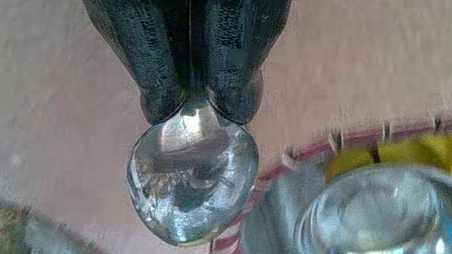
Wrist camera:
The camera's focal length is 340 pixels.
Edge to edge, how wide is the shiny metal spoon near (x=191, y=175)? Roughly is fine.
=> 4 cm.
